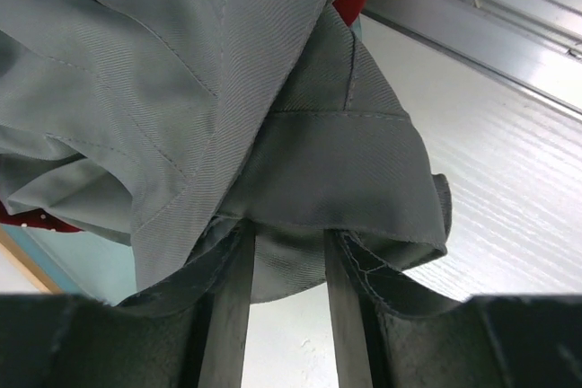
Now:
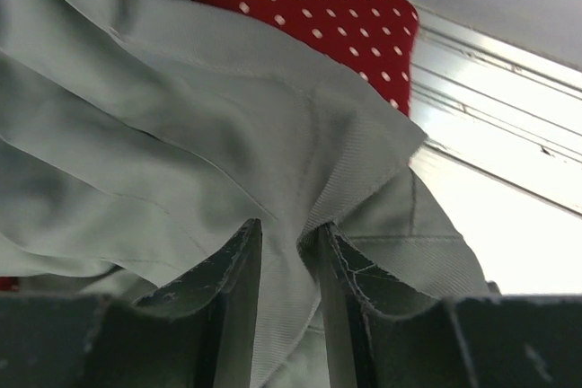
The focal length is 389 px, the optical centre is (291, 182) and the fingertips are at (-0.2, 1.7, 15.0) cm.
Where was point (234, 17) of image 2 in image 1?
out of view
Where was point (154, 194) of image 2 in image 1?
[95, 65]
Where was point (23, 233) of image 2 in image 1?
out of view
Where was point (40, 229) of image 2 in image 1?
out of view
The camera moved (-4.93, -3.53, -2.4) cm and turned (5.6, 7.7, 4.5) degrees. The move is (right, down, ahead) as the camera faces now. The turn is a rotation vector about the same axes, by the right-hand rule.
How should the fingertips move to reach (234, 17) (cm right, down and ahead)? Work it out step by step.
Match in image 1: out of view, so can't triangulate
Estimated depth ≈ 15.4 cm
Right of the camera = (x - centre x) × depth / focal length = (234 - 291) × 15.4 / 389 = -2.3 cm
Down from the camera = (y - centre y) × depth / focal length = (17 - 182) × 15.4 / 389 = -6.5 cm
From the fingertips = (right, down, depth) - fingertips = (-2.3, -6.5, 15.4) - (-0.2, 1.7, 15.0) = (-2.1, -8.2, 0.4) cm
Between the fingers? no
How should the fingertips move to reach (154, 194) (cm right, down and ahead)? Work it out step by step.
Match in image 1: (95, 65)
Lens distortion: small
Corrected for the turn = (95, 65) rotated by (-5.6, -7.7, -4.5) degrees = (22, 116)
Disparity in x = 22 - 154 = -132 px
Pixels from centre = 22 - 291 = -269 px
Depth = (focal length × move right - pixels from centre × move ahead) / disparity = (389 × (-4.93) - (-269) × (-2.4)) / (-132) = (-1917.77 - 645.6) / (-132) = -2563.37 / (-132) = 19.4 cm
Right of the camera = (x - centre x) × depth / focal length = (154 - 291) × 19.4 / 389 = -6.8 cm
Down from the camera = (y - centre y) × depth / focal length = (194 - 182) × 19.4 / 389 = 0.6 cm
From the fingertips = (right, down, depth) - fingertips = (-6.8, 0.6, 19.4) - (-0.2, 1.7, 15.0) = (-6.6, -1.1, 4.4) cm
Between the fingers? no
